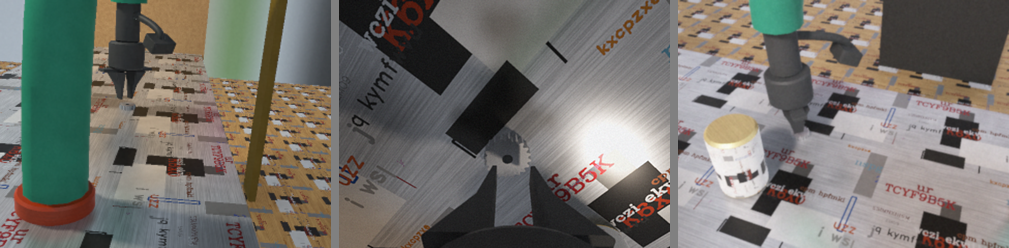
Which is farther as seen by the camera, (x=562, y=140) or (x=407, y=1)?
(x=562, y=140)

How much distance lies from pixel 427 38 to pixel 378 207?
148 millimetres

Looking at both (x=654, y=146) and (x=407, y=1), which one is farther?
(x=654, y=146)

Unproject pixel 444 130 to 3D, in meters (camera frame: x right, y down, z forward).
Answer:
(-0.043, 0.005, 0.150)

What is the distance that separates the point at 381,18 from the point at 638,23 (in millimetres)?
149

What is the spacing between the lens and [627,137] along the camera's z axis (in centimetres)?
15.4

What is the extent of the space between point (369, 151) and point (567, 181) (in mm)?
156

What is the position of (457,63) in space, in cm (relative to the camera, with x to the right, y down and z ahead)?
(-3.0, -3.8, 13.1)

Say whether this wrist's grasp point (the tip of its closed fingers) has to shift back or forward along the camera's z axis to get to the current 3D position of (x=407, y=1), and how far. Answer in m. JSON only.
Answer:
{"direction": "back", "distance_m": 0.025}

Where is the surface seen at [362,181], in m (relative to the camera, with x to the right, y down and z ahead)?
(-0.114, 0.046, 0.167)

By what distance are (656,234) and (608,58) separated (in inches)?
7.09

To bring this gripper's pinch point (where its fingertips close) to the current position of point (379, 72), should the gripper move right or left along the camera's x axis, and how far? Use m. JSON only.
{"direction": "left", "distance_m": 0.085}

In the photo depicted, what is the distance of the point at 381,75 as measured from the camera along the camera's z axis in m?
0.13

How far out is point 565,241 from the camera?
6.3 cm

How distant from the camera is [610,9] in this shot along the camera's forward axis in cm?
12.0

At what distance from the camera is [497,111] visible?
0.14m

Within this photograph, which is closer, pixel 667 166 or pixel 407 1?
pixel 407 1

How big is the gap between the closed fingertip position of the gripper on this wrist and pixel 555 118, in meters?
0.05

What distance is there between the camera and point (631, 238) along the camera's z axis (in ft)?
0.66

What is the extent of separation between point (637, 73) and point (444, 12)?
0.411 ft

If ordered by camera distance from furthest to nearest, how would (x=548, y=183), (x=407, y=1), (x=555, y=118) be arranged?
(x=548, y=183)
(x=555, y=118)
(x=407, y=1)

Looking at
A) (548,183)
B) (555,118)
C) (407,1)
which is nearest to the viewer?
(407,1)

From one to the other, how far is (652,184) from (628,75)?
3.94 inches

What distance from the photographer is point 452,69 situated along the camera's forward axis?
0.13 metres

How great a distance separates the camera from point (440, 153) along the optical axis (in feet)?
0.52

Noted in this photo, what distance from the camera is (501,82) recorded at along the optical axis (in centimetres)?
13.6

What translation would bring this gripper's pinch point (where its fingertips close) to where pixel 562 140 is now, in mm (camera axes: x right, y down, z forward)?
(37, -22, 13)
